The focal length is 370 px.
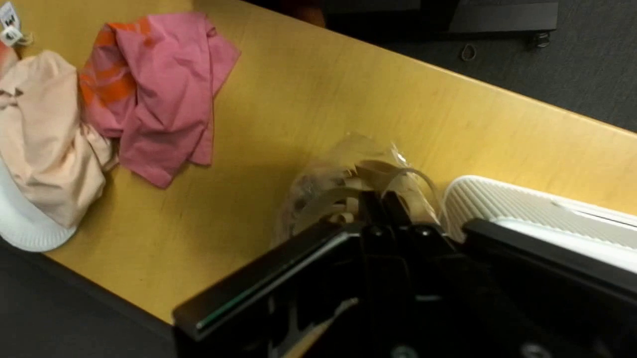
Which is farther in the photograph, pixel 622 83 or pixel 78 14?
pixel 622 83

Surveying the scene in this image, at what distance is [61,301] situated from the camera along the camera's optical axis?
0.585m

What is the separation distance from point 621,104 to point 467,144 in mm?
918

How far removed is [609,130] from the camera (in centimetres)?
37.5

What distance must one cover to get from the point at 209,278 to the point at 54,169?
0.241 m

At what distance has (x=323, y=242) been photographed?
11.8 centimetres

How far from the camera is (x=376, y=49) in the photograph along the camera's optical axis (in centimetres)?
42.4

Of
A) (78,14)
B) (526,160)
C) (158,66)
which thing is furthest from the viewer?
(78,14)

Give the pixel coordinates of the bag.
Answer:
(351, 146)

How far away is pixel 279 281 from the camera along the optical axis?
10.1cm

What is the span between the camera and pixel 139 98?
0.448 metres

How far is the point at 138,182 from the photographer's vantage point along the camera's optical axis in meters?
0.524

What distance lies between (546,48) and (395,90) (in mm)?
871

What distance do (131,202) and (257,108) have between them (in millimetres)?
239

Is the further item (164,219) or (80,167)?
(164,219)

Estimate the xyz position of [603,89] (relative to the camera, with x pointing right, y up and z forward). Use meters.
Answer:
(0.794, 0.252, 1.017)

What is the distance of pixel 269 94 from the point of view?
0.460 m

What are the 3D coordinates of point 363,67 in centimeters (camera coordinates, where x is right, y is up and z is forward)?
(5.3, 13.2, 42.8)
